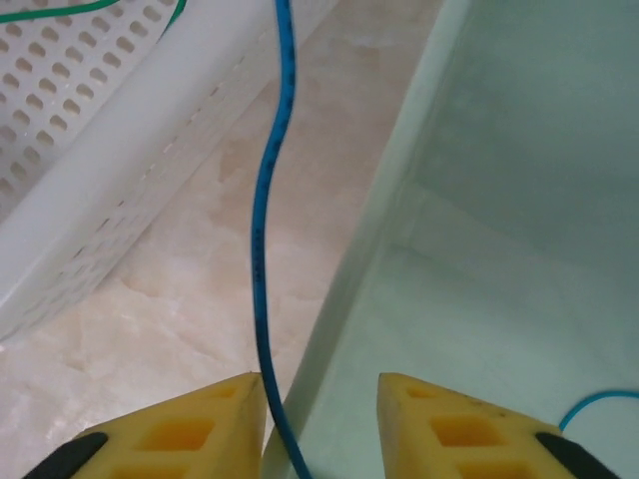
As far as I can tell, the spot at x=101, y=191 is 7 cm from the camera.
As far as I can tell, the spot at x=465, y=208 is 17 cm from the camera.
The spot at x=465, y=208 and the spot at x=101, y=191 sit about 14 cm from each other.
The spot at x=44, y=342 has a depth from the camera of 18 cm.
The range from the camera to the spot at x=399, y=36 is 17 cm.
The straight-line distance between the spot at x=579, y=64 and the spot at x=44, y=342 is 27 cm.
Seen from the camera, the spot at x=452, y=286 lies at a depth of 17 cm.
